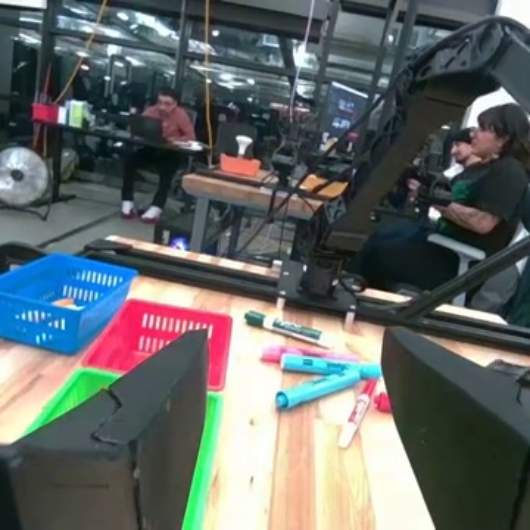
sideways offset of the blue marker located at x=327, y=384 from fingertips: 6.3 cm to the right
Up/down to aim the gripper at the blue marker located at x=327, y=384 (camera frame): down
